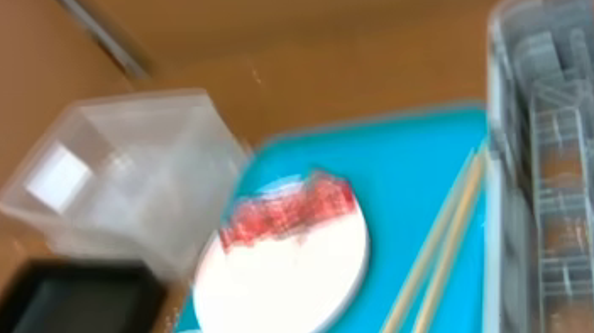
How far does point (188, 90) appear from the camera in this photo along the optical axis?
902mm

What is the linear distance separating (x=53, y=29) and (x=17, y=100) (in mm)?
146

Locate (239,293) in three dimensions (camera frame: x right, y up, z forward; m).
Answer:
(-0.054, -0.121, 0.517)

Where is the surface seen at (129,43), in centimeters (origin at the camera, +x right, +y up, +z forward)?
(-30.2, 22.1, 102.4)

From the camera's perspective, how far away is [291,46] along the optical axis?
82.1 centimetres

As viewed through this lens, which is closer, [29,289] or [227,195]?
[227,195]

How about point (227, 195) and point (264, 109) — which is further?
point (264, 109)

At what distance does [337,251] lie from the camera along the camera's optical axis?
49.1 cm

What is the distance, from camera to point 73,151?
0.818 meters

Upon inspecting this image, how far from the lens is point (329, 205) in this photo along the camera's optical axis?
51.0 centimetres

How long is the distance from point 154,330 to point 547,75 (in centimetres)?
44.8

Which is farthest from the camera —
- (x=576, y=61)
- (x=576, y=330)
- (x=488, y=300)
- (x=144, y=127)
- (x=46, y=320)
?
(x=144, y=127)

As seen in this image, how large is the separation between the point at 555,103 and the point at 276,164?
303 mm

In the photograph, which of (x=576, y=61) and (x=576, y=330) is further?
(x=576, y=61)

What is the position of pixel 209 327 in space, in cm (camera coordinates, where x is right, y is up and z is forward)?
(-8.1, -14.9, 49.9)

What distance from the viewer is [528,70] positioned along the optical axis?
0.461 meters

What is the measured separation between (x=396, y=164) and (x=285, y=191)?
11.9 centimetres

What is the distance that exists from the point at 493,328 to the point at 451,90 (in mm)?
344

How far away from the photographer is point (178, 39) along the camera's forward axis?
0.959 meters

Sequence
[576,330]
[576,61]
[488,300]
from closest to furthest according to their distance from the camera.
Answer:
[488,300], [576,330], [576,61]

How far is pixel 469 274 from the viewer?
0.415 m

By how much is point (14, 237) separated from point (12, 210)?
7.32 inches

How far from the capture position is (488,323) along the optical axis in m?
0.280
